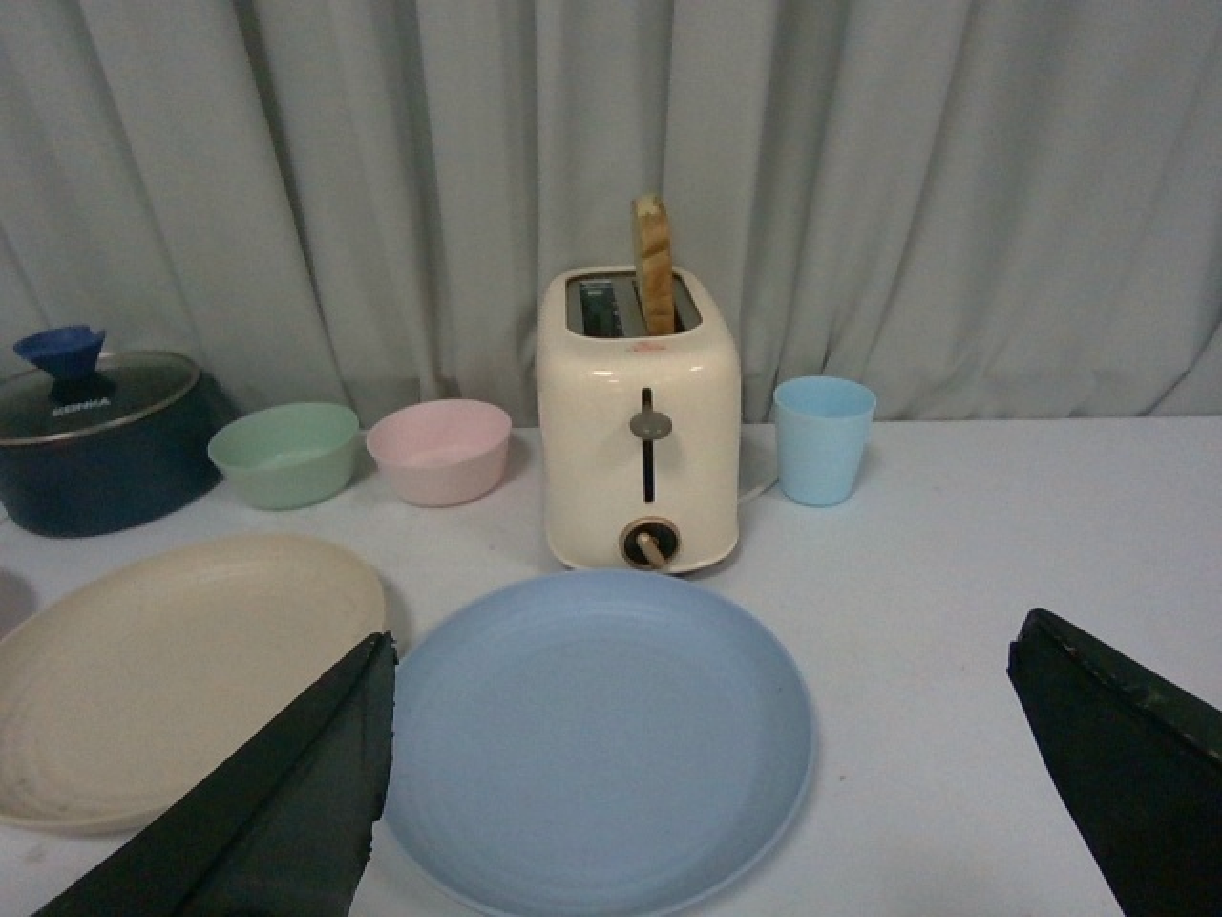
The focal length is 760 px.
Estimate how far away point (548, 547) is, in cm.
56.6
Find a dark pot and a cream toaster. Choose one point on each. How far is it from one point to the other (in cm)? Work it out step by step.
Dark pot: pixel (104, 449), depth ≈ 56.7 cm
Cream toaster: pixel (638, 405), depth ≈ 45.0 cm
Offset across the image ≈ 39.9 cm
Depth offset = 56.7 - 45.0 = 11.7 cm
Straight-line distance = √(offset across the image² + depth offset²) = √(39.9² + 11.7²) = 41.6 cm
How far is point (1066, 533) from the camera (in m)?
0.561
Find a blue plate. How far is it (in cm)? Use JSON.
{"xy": [604, 726], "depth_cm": 41.3}
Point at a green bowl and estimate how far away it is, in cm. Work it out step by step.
Pixel: (312, 463)
Edge pixels: (209, 456), (356, 456)
Size in pixels = 356 - 209 = 147 px
Physical size ≈ 11.4 cm
Distance = focal length × physical size / size in pixels = 760 × 11.4 / 147 = 58.9 cm
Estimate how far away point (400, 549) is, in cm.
56.8
